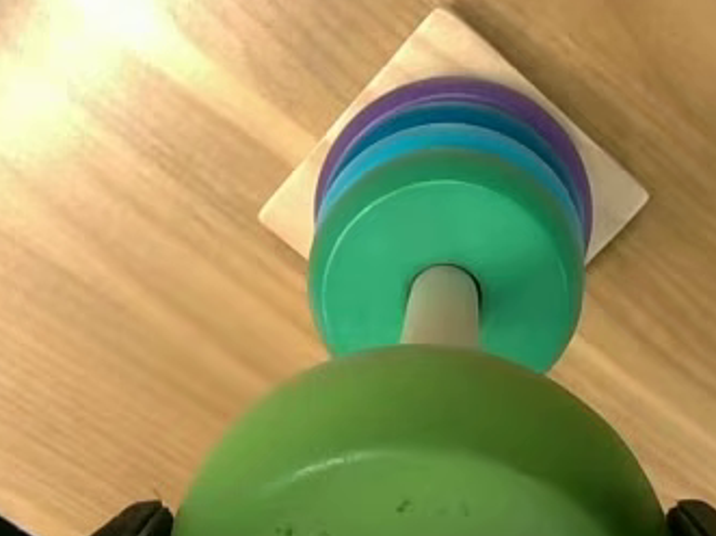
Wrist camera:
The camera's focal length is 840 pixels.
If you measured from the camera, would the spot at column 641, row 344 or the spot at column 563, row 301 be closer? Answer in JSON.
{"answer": "spot at column 563, row 301"}

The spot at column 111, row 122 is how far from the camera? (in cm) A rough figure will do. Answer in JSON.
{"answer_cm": 27}

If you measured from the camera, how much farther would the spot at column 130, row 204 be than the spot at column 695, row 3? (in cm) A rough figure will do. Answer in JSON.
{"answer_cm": 4}

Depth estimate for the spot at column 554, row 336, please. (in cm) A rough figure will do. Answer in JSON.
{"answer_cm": 18}

